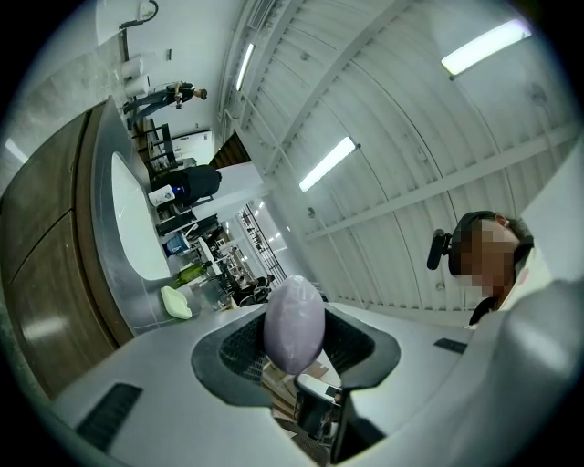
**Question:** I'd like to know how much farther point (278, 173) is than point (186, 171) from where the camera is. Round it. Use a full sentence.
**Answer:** Relative to the camera, point (278, 173) is deeper than point (186, 171) by 1.7m.

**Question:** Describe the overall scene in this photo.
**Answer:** A wide fisheye view, tilted sideways, shows a large indoor space with a white ribbed ceiling and long bright lights. A gripper in the foreground is at a rounded pale purple object, with a counter and brown cabinets on the left. One person with a blurred face is close by on the right, and another stands in the background.

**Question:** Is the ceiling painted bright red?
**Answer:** No, it's white.

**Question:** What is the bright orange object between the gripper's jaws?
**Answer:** The object between the jaws is pale purple rather than orange, and it has a smooth, rounded shape.

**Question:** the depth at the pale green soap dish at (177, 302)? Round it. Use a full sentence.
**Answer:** The distance between the lens and the pale green soap dish at (177, 302) is 0.3m.

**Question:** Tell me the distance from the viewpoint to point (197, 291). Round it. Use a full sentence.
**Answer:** The z-distance from the camera to point (197, 291) is 2.3m.

